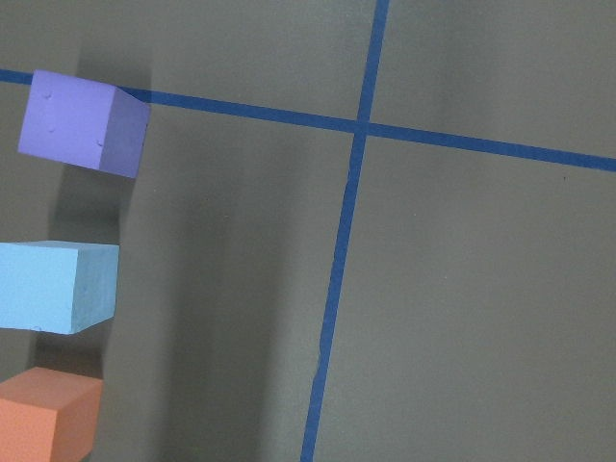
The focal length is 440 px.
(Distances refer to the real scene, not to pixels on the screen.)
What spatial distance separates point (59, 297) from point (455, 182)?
306 mm

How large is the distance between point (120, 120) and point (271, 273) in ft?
0.536

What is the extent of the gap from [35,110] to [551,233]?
0.398 metres

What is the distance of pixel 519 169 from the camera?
1.162ft

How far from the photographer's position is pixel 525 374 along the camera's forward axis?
1.166 ft

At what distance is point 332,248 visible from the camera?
1.189ft

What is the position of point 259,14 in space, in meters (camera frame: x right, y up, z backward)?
(-0.040, 0.176, -0.363)

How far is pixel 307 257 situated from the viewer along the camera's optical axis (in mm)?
363

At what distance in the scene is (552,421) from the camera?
1.163 feet

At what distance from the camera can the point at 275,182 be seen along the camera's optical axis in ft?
1.194

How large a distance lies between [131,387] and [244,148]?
22.1cm

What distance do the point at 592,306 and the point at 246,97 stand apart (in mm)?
325

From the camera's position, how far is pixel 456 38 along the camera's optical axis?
0.356m

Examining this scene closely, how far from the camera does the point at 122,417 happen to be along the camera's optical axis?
1.219 feet

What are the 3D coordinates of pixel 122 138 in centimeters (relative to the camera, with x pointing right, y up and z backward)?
(-13.9, 6.9, -33.4)

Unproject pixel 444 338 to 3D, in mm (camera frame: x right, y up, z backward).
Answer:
(110, -88, -358)

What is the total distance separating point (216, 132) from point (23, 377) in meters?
0.248

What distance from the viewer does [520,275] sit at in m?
0.355
